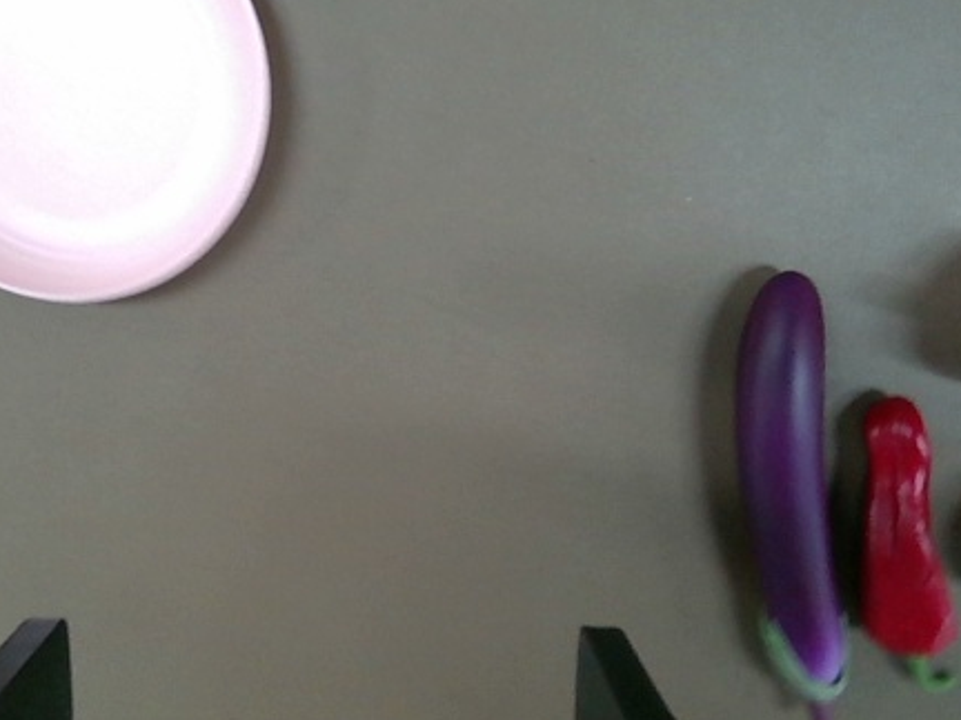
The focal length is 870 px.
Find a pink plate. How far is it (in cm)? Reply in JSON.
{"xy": [52, 56], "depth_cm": 40.4}
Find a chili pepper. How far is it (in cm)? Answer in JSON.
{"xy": [908, 607], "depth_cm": 43.4}
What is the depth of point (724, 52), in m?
0.394
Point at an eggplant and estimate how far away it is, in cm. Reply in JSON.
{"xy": [784, 334], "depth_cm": 39.3}
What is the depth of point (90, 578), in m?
0.479
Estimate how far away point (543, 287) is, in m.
0.426
